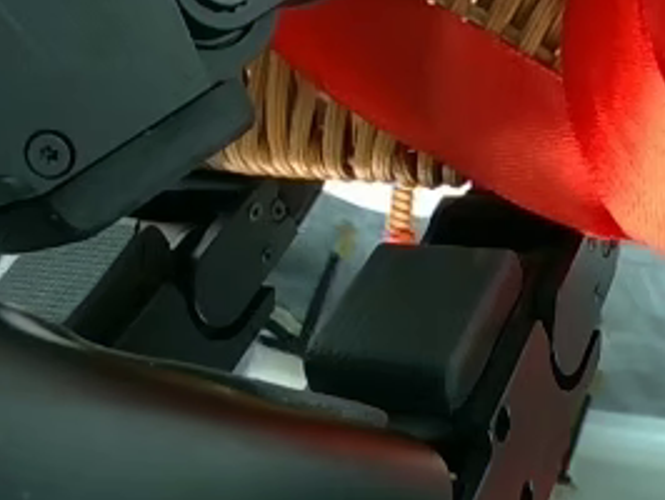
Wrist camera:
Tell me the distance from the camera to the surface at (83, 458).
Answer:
2.5 in
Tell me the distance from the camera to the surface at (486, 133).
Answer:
4.7 in
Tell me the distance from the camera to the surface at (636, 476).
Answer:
112.8 in
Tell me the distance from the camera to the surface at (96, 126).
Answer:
3.2 in
